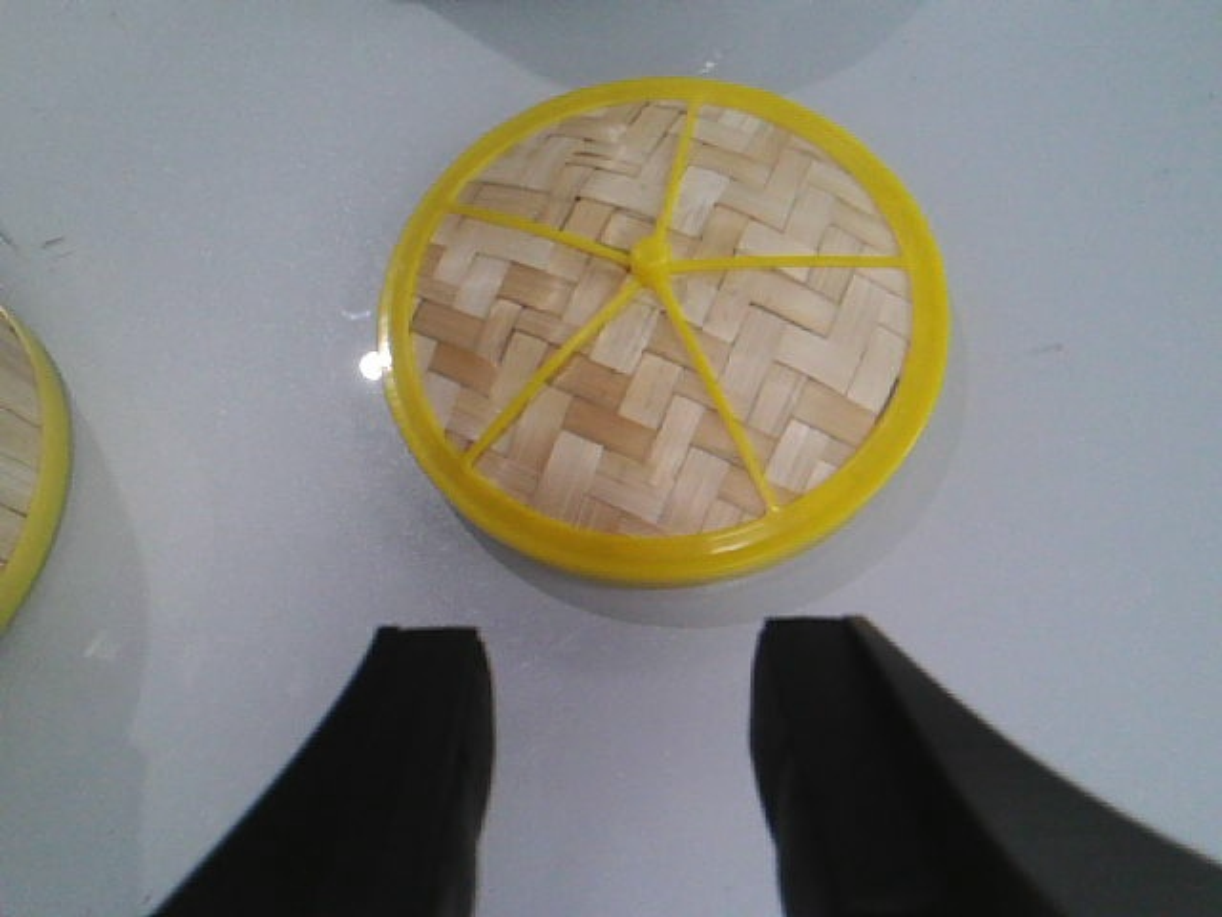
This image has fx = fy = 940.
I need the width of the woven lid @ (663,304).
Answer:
Probably around 21.9 cm.
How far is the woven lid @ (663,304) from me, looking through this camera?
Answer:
I'd say 35.0 cm.
